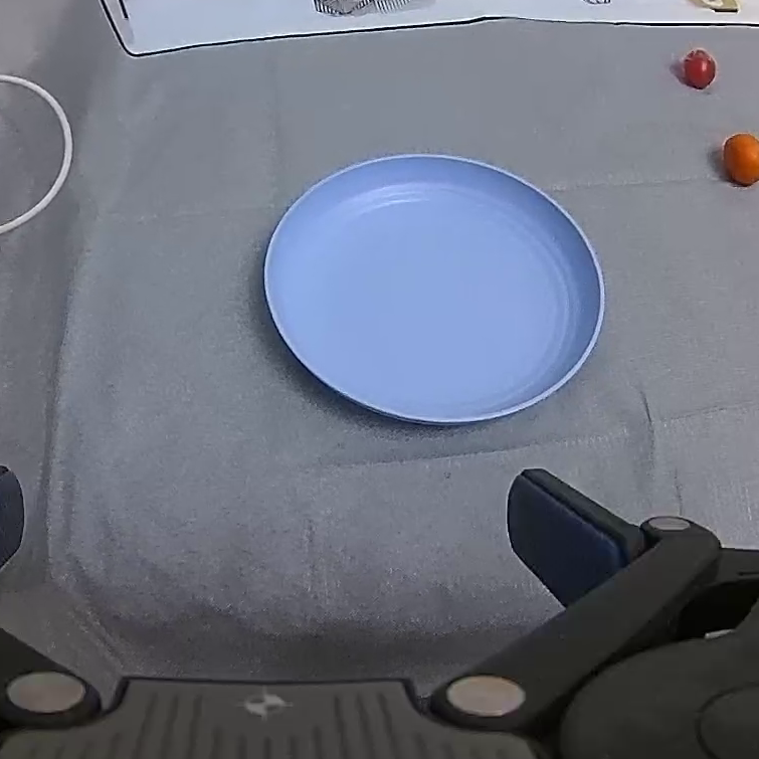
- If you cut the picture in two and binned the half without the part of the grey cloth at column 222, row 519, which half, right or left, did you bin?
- right
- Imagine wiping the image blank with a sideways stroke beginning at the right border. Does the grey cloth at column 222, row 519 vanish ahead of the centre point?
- no
